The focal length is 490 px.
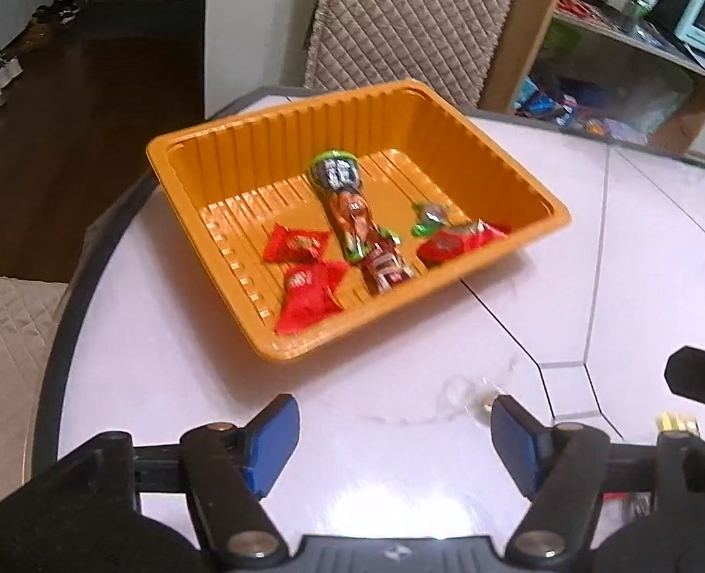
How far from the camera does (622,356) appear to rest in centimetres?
37.0

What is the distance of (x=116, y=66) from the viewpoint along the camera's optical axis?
186.6 cm

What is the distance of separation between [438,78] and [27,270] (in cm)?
123.4

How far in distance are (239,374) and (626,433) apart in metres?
0.292

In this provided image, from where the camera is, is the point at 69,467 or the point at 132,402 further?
the point at 132,402

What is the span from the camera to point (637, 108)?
120.3 cm

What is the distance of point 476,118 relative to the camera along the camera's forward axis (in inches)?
22.09

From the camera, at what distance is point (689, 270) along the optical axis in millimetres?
462

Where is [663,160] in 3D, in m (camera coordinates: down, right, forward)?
(-0.191, 0.463, 0.610)

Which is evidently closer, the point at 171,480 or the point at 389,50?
the point at 171,480

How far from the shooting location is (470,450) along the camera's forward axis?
304 mm

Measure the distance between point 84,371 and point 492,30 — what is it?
1.087 metres

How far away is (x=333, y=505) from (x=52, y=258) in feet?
4.244

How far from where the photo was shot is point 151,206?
0.391 m

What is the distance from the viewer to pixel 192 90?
5.856 feet

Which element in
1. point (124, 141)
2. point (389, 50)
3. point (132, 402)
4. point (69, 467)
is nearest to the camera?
point (69, 467)

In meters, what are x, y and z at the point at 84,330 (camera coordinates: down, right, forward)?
(0.031, -0.193, 0.312)

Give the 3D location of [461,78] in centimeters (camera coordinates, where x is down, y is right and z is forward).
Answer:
(-50.7, 25.7, 109.2)

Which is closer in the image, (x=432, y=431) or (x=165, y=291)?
(x=432, y=431)

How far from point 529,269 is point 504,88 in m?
0.779

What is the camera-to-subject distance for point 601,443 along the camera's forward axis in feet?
0.286

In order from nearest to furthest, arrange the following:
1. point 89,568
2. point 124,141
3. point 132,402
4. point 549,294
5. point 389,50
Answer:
point 89,568 → point 132,402 → point 549,294 → point 389,50 → point 124,141

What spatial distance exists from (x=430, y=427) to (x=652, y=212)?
1.378ft
